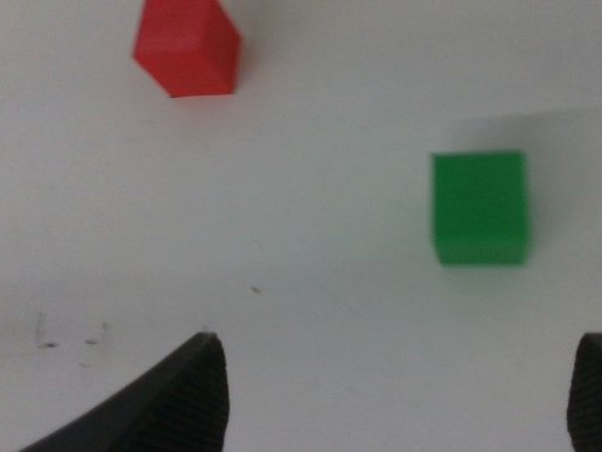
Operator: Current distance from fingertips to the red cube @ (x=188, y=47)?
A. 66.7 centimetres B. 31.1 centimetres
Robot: B
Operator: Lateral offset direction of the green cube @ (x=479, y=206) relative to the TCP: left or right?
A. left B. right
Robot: B
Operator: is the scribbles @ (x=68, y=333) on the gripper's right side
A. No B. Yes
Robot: A
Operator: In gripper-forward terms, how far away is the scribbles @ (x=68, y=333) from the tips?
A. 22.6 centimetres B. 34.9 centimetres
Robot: A
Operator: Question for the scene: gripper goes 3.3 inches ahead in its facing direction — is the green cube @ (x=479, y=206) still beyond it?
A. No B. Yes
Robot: B
